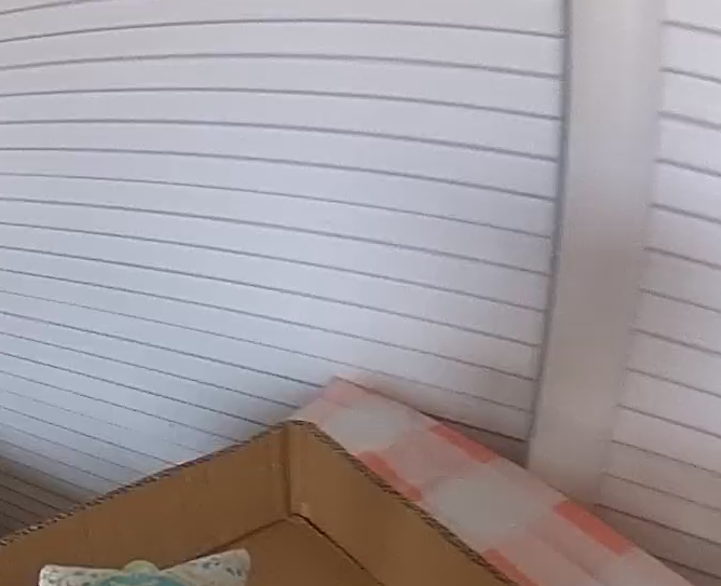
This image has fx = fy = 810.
**Question:** Quick one: depth of the point at (255, 323), in cm?
**Answer:** Looks like 63.0 centimetres.

**Question:** Depth estimate for the point at (447, 516), please. (Unit: cm)
**Answer:** Close to 46.4 centimetres.

**Question:** Distance between the point at (447, 516) and the point at (505, 27) please
(Unit: cm)
**Answer:** It comes to 28.8 centimetres.

**Question:** How far does the camera sit from the point at (596, 453), in cm?
**Answer:** Roughly 49.4 centimetres from the viewpoint.

**Question:** depth check: the point at (269, 417) vs the point at (505, 27), which is farther
**Answer:** The point at (269, 417) is more distant.

**Question:** How far do you reckon the point at (405, 488) is from the point at (596, 453), in cm?
**Answer:** I get 12.7 centimetres.

**Question:** Range to the point at (573, 473), in cm?
**Answer:** Its depth is about 50.5 centimetres.

